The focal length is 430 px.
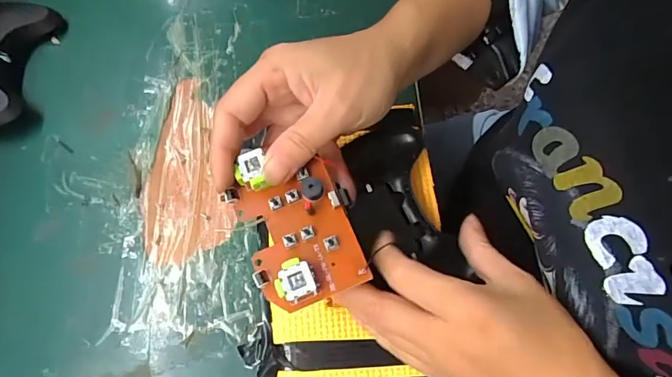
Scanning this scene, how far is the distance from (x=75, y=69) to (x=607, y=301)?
1.376ft

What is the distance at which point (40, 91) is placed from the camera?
1.167ft

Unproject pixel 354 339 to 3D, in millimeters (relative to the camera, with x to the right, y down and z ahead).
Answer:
(12, 97, 277)

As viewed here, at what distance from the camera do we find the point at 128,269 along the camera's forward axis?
309mm

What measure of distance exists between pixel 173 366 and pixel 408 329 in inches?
6.48

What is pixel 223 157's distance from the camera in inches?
9.12

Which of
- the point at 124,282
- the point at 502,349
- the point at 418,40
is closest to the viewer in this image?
the point at 502,349

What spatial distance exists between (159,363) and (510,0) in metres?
0.352

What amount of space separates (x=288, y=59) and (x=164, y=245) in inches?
6.73

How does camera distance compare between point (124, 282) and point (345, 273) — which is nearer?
point (345, 273)

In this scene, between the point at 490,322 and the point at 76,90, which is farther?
the point at 76,90

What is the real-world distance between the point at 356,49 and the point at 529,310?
0.165 metres

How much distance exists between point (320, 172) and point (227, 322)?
13.3 cm

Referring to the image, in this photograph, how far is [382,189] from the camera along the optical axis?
298mm

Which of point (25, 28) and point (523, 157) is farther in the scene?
point (25, 28)

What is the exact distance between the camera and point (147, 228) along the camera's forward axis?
1.047 ft

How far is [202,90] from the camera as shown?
14.20 inches

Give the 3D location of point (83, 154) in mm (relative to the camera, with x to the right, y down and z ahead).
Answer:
(-198, -26, 338)

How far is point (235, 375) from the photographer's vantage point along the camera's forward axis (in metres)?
0.285

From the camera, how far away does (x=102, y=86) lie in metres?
0.362

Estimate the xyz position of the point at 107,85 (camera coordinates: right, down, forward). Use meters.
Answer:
(-0.192, -0.087, 0.363)

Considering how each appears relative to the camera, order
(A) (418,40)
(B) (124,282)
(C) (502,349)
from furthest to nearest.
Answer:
(B) (124,282) > (A) (418,40) > (C) (502,349)

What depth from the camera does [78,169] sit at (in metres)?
0.333
